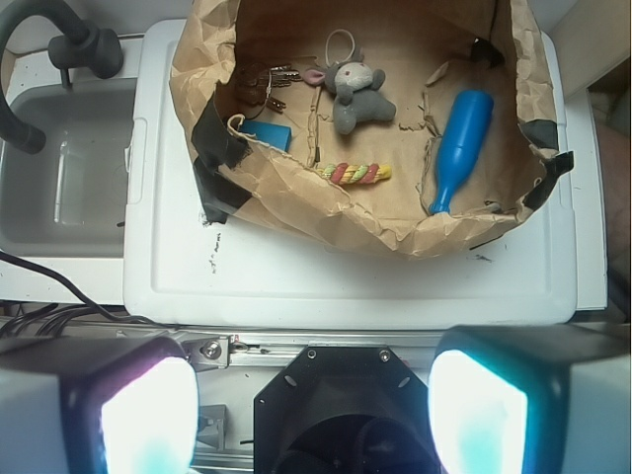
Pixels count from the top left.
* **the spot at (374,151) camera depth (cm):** 29.7
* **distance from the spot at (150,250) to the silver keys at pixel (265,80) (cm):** 18.9
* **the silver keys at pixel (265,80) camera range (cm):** 30.0
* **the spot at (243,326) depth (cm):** 28.7
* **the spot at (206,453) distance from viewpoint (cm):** 27.6
